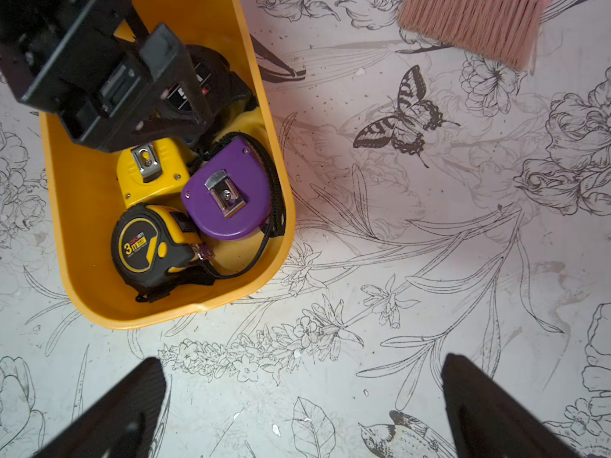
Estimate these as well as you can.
What is the two-direction offset between the gripper axis and the plain yellow tape measure at 151,172?
=> left 128 mm, then up 1 mm
Closer to the jaws, the shallow mustard-yellow plastic storage box at 72,230 or is it the purple tape measure at 229,190?
=> the purple tape measure
Determine how far the end effector tips are from the black-and-yellow tape measure at 150,244.
=> around 173 mm
Where along the depth axis is the plain yellow tape measure at 151,172, counting from the camera?
=> around 245 mm
